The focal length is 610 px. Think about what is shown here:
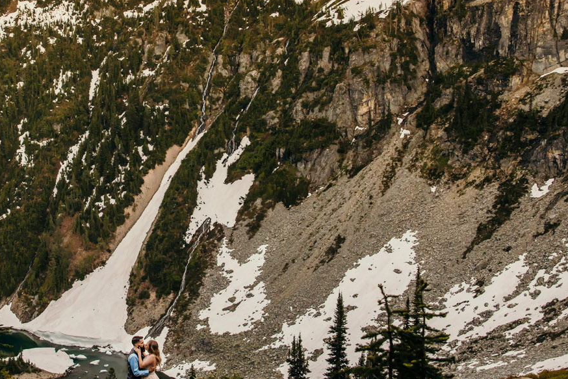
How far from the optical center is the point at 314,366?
7770 cm

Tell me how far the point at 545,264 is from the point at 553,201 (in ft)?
40.2

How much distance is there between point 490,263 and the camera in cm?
8412

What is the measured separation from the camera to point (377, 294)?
284 feet

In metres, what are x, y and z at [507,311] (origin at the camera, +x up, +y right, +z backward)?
(-12.16, 22.45, -75.67)

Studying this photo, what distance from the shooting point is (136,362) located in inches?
669

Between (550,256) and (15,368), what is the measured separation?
7298cm

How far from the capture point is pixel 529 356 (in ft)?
213

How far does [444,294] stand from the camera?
3261 inches

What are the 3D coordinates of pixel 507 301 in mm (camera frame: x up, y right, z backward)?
(-11421, 22983, -77436)

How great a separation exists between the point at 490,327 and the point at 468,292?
762 centimetres

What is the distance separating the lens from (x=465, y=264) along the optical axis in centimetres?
8582

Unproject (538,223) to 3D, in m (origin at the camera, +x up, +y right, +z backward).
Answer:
(-3.19, 29.83, -86.66)

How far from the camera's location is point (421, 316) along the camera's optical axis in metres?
10.1

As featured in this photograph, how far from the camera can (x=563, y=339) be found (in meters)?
64.8
